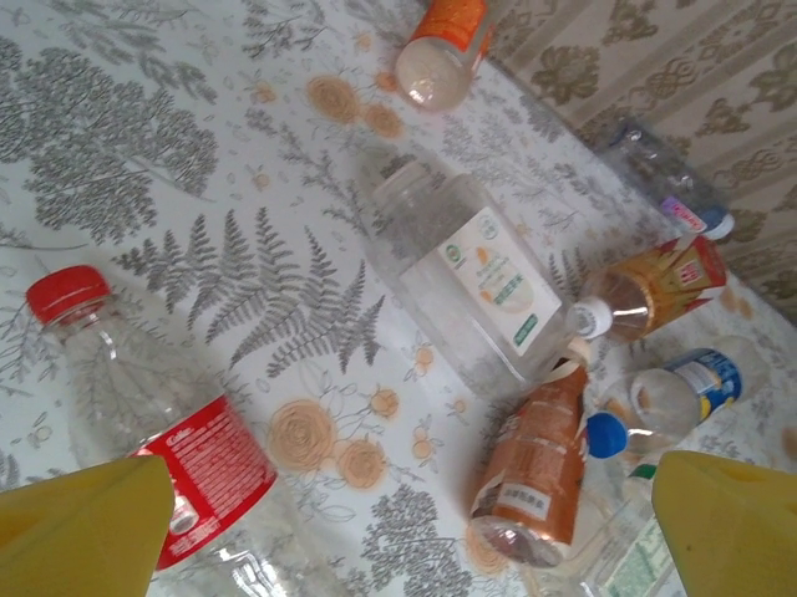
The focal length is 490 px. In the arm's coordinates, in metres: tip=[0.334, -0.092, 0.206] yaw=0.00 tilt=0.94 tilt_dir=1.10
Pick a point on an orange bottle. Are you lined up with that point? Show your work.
Orange bottle: at (442, 42)
Where the gripper would land if lowered straight down: (244, 478)
Offset right in the picture ≈ 0.107 m
Offset up in the picture ≈ 0.290 m
Picture right, in the arm's axes = (cos(yaw), sin(yaw)) = (cos(0.00), sin(0.00)) = (1.000, 0.000)
Picture up, in the arm's axes = (-sin(yaw), cos(yaw)) = (0.000, 1.000)
Move = offset right × picture right + offset up × picture up = 0.107 × (1.000, 0.000) + 0.290 × (0.000, 1.000) = (0.107, 0.290) m
Target = tip + move = (0.334, -0.092) + (0.107, 0.290) = (0.441, 0.198) m
Distance to move = √(0.107² + 0.290²) = 0.309 m
Lined up (within 0.02 m)? 0.309 ≥ 0.02, so no
